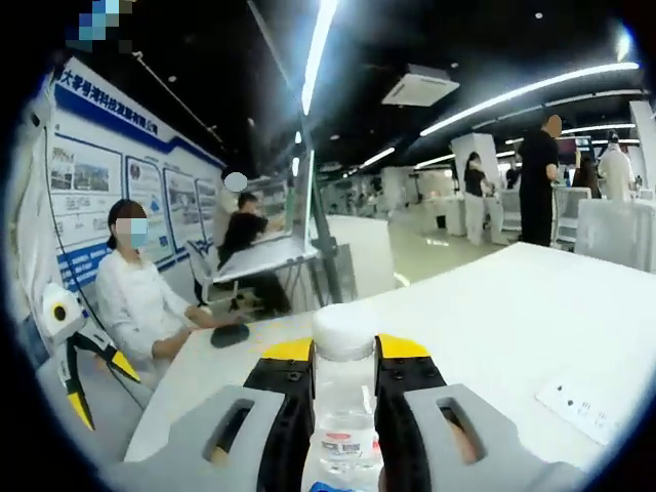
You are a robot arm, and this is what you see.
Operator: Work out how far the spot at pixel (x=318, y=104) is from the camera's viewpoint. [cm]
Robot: Approximately 311.2 cm
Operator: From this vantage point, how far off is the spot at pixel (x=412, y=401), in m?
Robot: Approximately 0.051 m
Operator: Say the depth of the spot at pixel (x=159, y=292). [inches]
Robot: Approximately 26.6 in
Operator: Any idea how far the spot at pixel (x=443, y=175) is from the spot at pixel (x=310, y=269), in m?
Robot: Approximately 4.196 m
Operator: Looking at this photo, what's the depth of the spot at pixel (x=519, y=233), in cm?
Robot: Approximately 210.9 cm
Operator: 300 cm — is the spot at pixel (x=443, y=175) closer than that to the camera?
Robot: No
